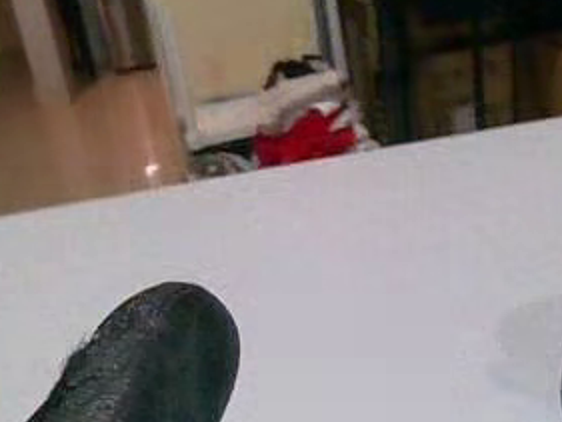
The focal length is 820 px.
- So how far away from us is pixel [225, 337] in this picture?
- 3.9in
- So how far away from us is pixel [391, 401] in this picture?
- 14.1in
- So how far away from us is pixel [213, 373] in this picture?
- 3.7in
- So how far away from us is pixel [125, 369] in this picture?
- 3.0in
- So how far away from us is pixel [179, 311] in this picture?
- 3.5in
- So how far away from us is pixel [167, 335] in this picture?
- 3.3in
